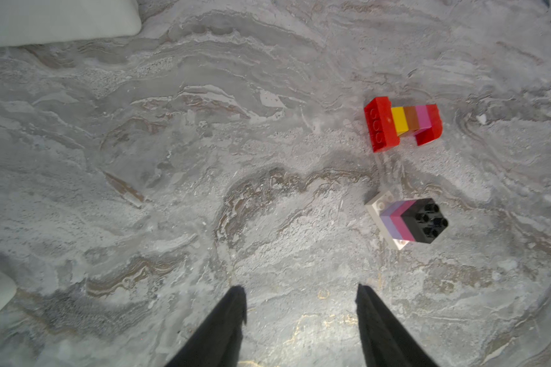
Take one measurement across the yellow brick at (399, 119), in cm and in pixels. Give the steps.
Actual size ~ 3.4 cm
Edge pixels: (396, 107), (403, 133)
Size in pixels = sqrt((403 - 396)**2 + (133 - 107)**2) = 27 px
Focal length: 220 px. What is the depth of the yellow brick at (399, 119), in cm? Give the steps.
Distance = focal length * actual size / size in pixels = 220 * 3.4 / 27 = 27.7 cm
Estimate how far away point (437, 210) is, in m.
0.222
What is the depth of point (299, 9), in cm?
31.3
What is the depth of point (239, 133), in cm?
26.2
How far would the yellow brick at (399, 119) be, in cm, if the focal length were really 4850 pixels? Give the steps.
Distance = focal length * actual size / size in pixels = 4850 * 3.4 / 27 = 610.7 cm
